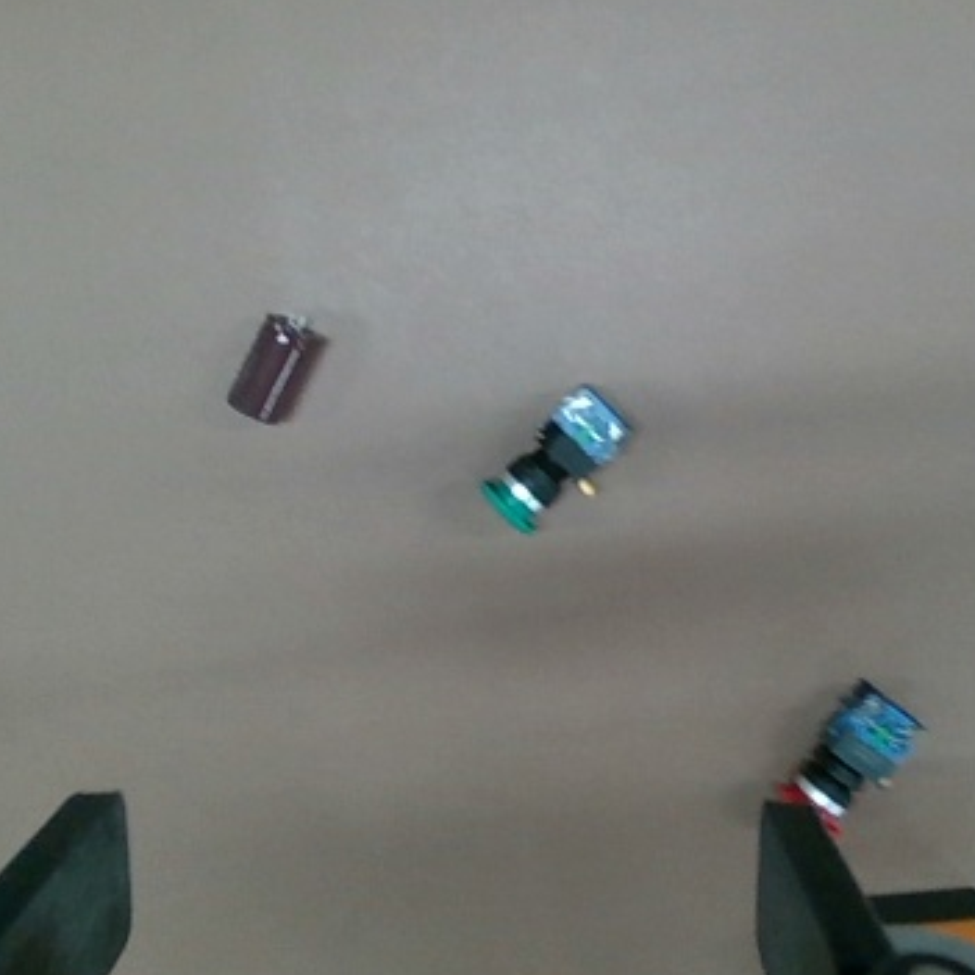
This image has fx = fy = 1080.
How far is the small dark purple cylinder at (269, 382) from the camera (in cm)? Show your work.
Actual size ≈ 5.6 cm
Opposite edges: (252, 418), (300, 321)
Size in the image = √((300 - 252)² + (418 - 321)²) = 108 px
Depth = focal length × actual size / size in the image = 1080 × 5.6 / 108 = 56.0 cm
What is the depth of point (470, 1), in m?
0.543
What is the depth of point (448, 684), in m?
0.587
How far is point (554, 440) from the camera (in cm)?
54.3
